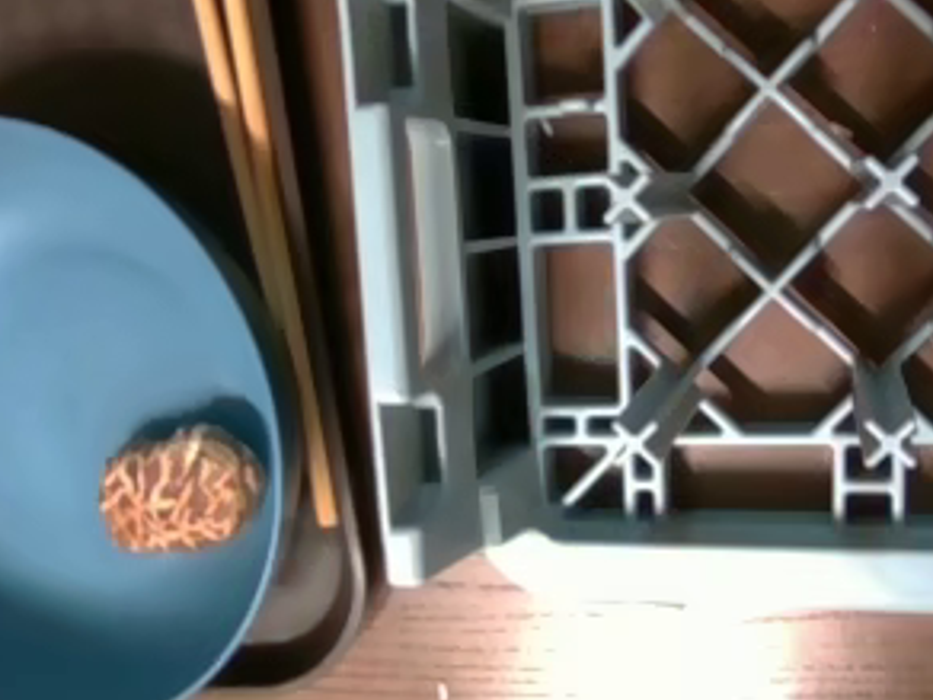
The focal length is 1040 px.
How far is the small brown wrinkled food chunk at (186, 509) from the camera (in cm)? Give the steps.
True size ≈ 3.8 cm
Edge pixels: (166, 442), (198, 549)
Size in the image = √((198 - 166)² + (549 - 442)²) = 112 px
Distance from the camera = focal length · true size / size in the image = 1040 · 3.8 / 112 = 35.3 cm
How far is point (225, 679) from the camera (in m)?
0.38
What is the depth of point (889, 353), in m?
0.30
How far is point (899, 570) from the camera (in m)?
0.28
